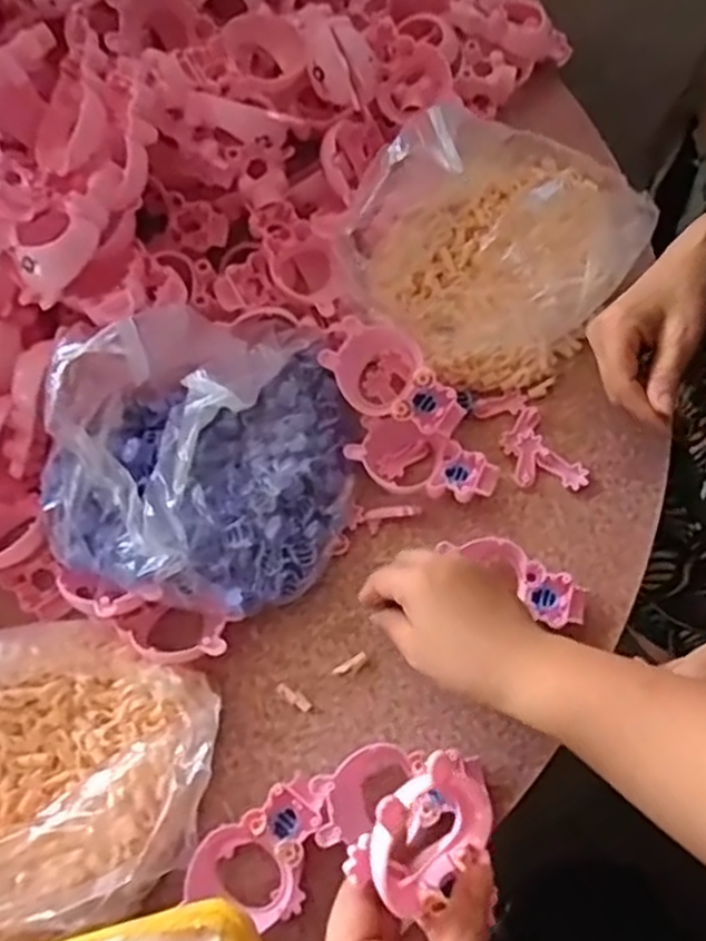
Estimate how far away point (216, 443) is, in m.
0.430
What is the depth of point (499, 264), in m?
0.557
